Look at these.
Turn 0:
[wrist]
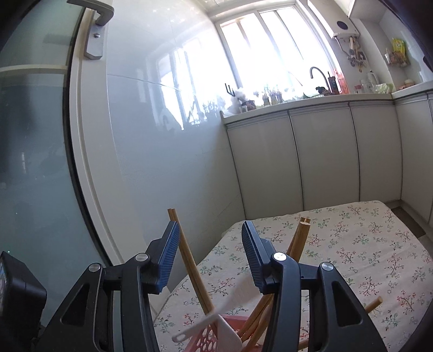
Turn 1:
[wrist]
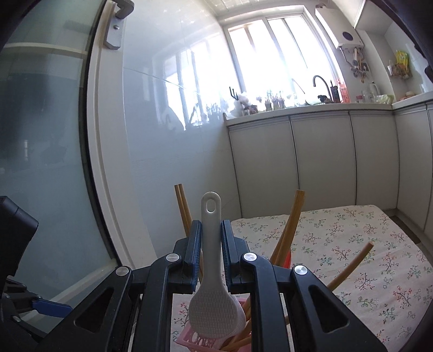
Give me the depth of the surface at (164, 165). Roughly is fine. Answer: around 0.52 m
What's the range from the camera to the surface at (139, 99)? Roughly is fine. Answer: around 0.42 m
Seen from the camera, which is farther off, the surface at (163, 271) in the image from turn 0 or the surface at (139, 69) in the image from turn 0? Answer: the surface at (139, 69) in the image from turn 0
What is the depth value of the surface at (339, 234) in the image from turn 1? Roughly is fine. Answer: around 0.34 m
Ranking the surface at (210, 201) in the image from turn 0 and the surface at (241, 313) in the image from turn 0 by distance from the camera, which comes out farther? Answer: the surface at (210, 201) in the image from turn 0
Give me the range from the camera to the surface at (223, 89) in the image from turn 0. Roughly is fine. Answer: around 1.11 m
